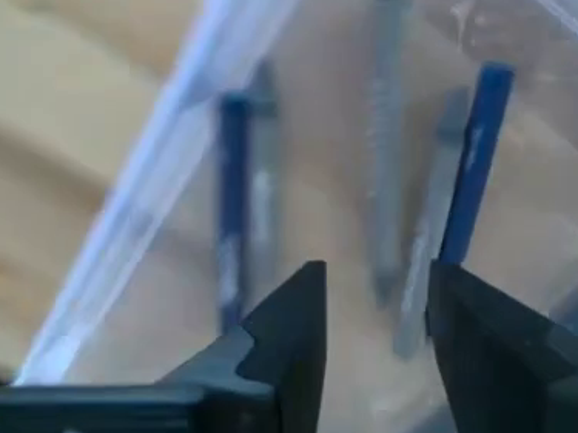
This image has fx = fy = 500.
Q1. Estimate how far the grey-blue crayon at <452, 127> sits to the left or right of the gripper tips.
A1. About 2.0 centimetres to the right.

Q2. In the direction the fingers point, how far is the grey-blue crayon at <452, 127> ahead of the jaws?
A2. Estimated 3.5 centimetres.

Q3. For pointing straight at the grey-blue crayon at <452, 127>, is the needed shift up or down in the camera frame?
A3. Shift up.

